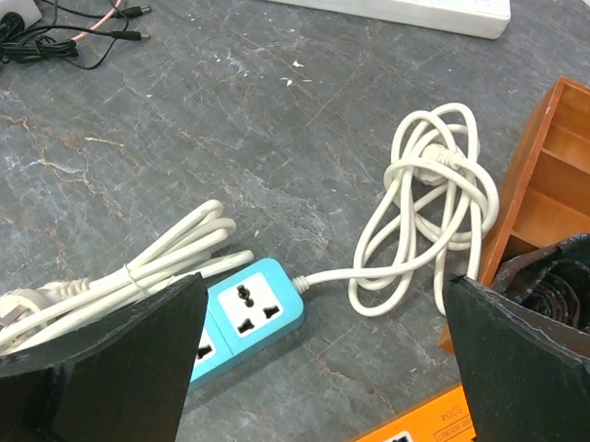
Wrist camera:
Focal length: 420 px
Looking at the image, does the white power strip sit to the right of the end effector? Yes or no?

Yes

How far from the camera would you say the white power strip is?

16.8 inches

